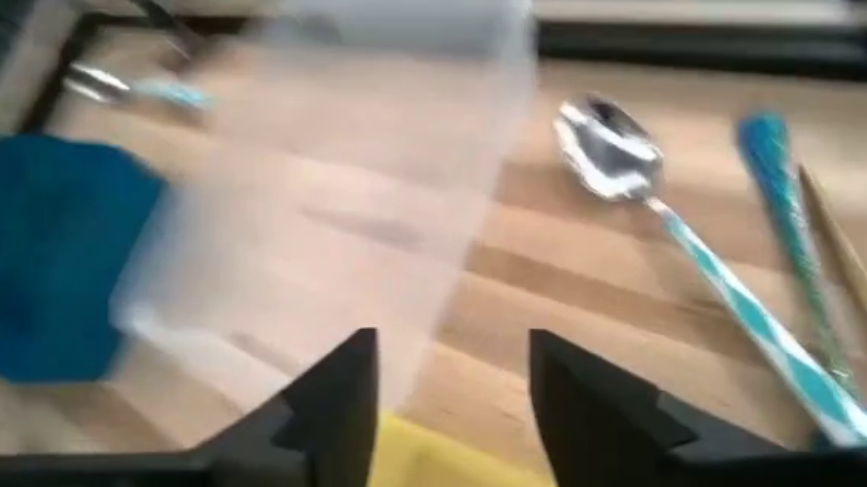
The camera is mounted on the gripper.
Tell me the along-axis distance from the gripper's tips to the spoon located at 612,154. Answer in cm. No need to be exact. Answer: Approximately 17 cm.
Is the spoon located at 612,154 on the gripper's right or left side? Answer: Going by the photo, right.
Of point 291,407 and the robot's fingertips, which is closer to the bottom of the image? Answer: Point 291,407 is closer to the bottom edge than the robot's fingertips.
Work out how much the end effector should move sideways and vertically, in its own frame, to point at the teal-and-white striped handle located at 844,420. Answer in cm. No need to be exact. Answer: Move the gripper 16 cm to the right and 7 cm down.
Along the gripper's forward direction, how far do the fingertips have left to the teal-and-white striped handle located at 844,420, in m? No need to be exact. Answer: It's 0.06 m.
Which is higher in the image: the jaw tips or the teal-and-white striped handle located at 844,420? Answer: The jaw tips are higher in the image.
